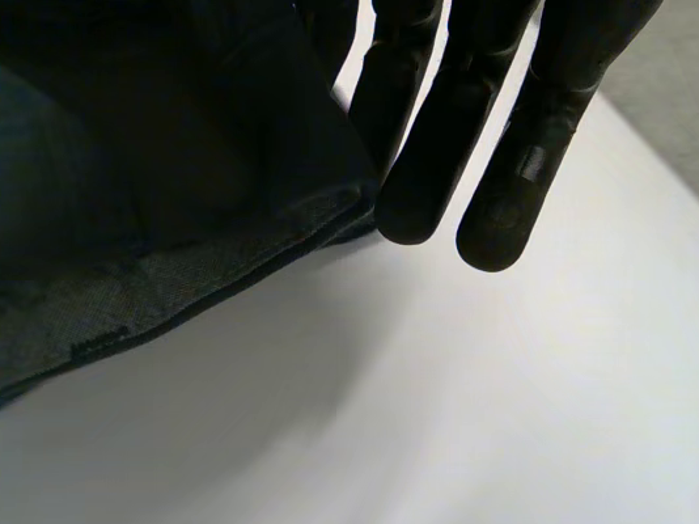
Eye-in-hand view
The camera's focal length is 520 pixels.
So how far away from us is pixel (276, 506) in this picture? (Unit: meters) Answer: 0.205
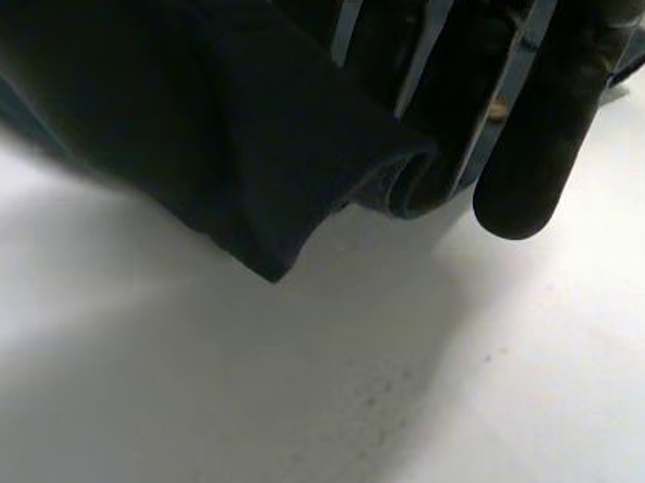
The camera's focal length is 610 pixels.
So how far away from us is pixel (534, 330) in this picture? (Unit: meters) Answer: 0.170
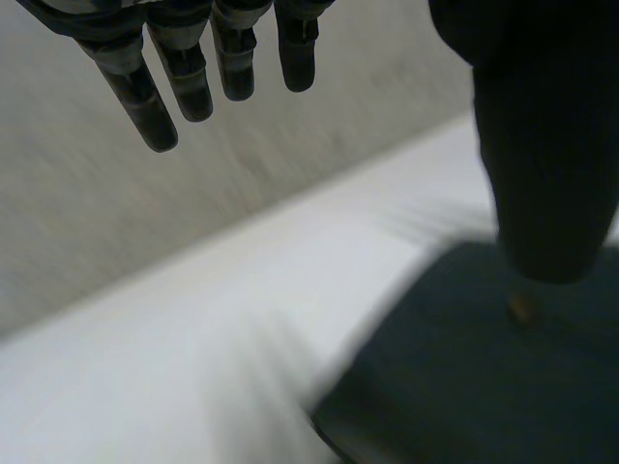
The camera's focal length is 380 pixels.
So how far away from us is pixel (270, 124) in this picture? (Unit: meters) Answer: 0.692
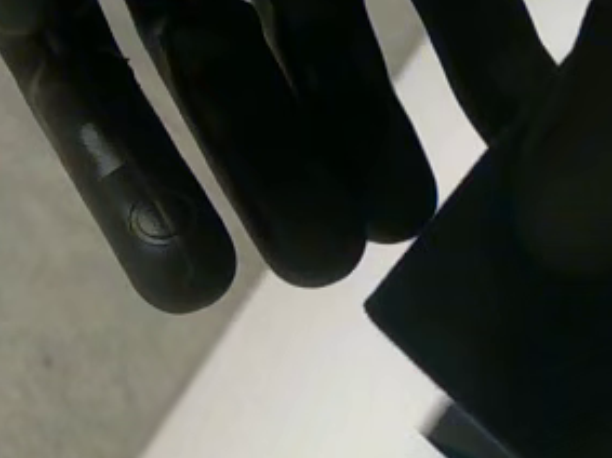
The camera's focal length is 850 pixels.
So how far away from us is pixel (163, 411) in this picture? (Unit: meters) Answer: 0.671
